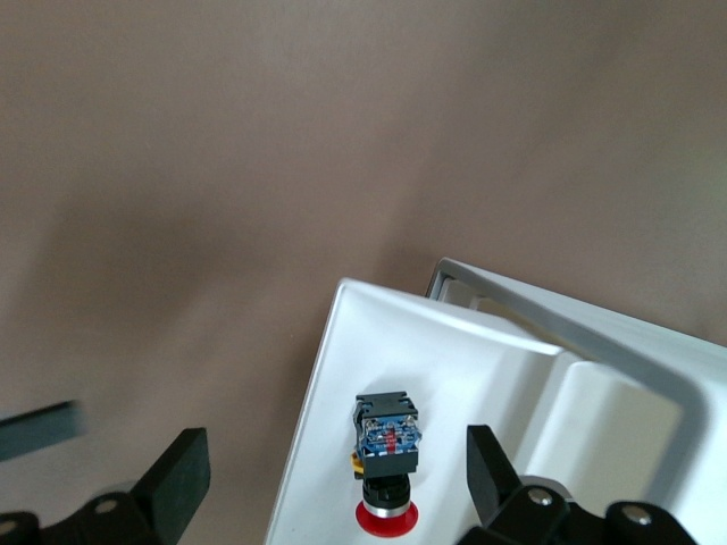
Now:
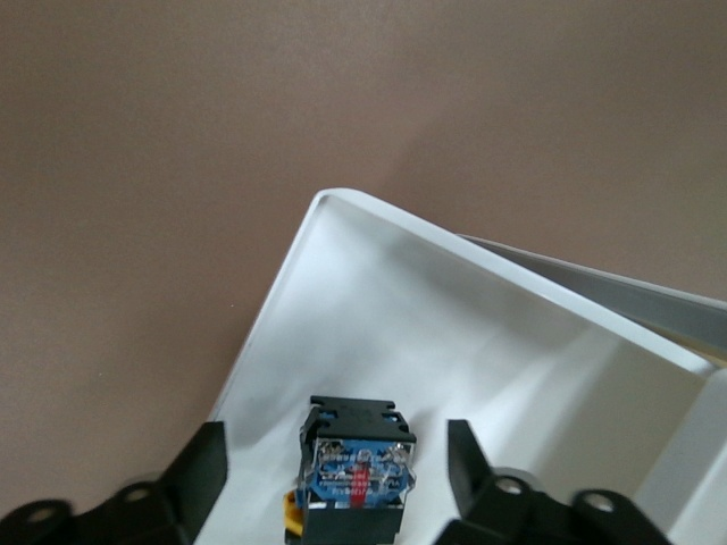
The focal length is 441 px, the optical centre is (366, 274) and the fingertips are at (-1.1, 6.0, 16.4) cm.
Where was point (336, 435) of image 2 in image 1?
[373, 416]
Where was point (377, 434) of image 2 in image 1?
[396, 412]
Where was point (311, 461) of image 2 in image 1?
[362, 432]
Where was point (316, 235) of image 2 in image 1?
[344, 307]
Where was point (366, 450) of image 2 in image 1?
[391, 421]
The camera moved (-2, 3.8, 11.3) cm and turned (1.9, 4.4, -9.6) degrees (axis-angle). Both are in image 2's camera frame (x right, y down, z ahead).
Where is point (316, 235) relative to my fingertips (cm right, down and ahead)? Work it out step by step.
Same point in image 1: (344, 307)
Lens distortion: small
Corrected for the turn = (344, 307) rotated by (-1.9, -4.4, 9.6) degrees = (303, 315)
Parallax in y = 315 - 235 = 80 px
Pixels from centre = 315 - 274 = 41 px
Depth = (focal length * move down - pixels from centre * move ahead) / parallax = (441 * 3.8 - 41 * 11.3) / 80 = (1675.8 - 463.3) / 80 = 1212.5 / 80 = 15.2 cm
Right of the camera = (x - centre x) * depth / focal length = (316 - 366) * 15.2 / 441 = -1.7 cm
Down from the camera = (y - centre y) * depth / focal length = (235 - 274) * 15.2 / 441 = -1.3 cm
From the fingertips = (right, down, depth) - fingertips = (-1.7, -1.3, 15.2) - (-1.1, 6.0, 16.4) = (-0.6, -7.3, -1.2) cm
Between the fingers? no
